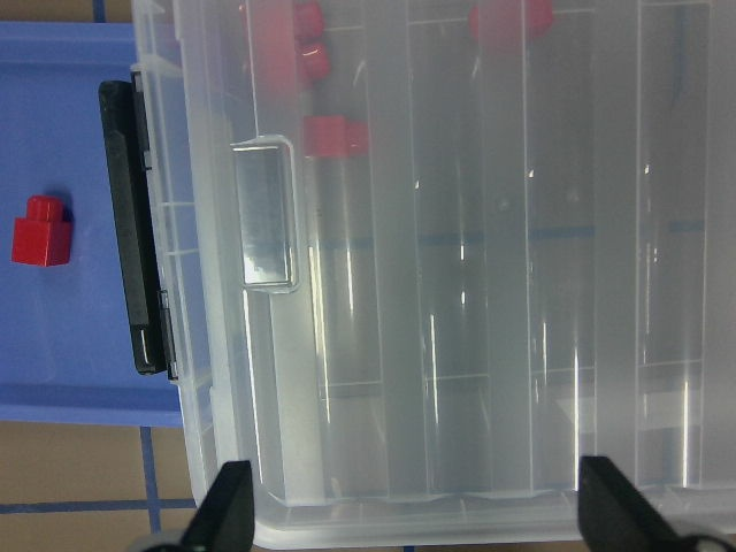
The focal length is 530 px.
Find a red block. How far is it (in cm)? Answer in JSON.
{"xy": [41, 235], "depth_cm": 43.7}
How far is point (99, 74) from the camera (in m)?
0.45
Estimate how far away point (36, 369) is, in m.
0.48
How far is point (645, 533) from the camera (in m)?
0.11
